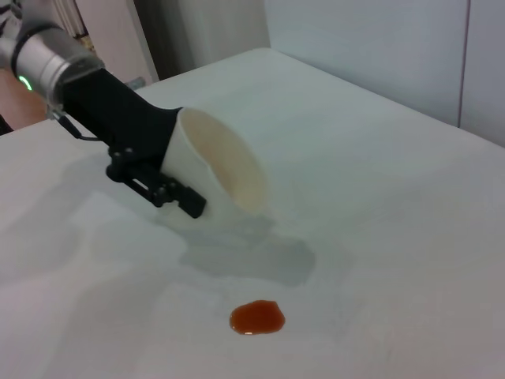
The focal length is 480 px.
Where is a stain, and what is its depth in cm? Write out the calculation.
Pixel: (256, 317)
Opposite edges: (230, 317), (284, 317)
Size in the image = 284 − 230 = 54 px
Real size ≈ 4.3 cm
Depth = focal length × real size ÷ size in the image = 480 × 4.3 ÷ 54 = 38.2 cm
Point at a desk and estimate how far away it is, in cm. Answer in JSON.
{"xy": [410, 260], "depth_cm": 40.0}
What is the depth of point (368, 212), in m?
0.457
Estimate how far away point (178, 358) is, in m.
0.354
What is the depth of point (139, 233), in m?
0.484
